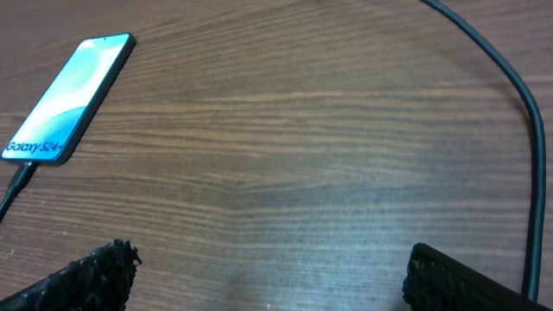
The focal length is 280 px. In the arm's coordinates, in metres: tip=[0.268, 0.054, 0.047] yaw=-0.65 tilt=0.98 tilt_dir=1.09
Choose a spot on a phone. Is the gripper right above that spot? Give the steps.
Phone: at (43, 142)
Going straight down, the gripper lands at: (299, 278)
Error right in the image ≈ -0.220 m
Error up in the image ≈ 0.111 m
Image right, in the arm's axes = (cos(yaw), sin(yaw)) = (cos(-0.65), sin(-0.65)) = (0.796, -0.605)
Image up, in the arm's axes = (-sin(yaw), cos(yaw)) = (0.605, 0.796)
Move = error right * image right + error up * image up = -0.220 * (0.796, -0.605) + 0.111 * (0.605, 0.796) = (-0.108, 0.221) m
Target = tip + move = (0.268, 0.054) + (-0.108, 0.221) = (0.160, 0.275) m
Length of the move = sqrt((-0.108)^2 + 0.221^2) = 0.246 m
Lined up (within 0.02 m)? 0.246 >= 0.02, so no
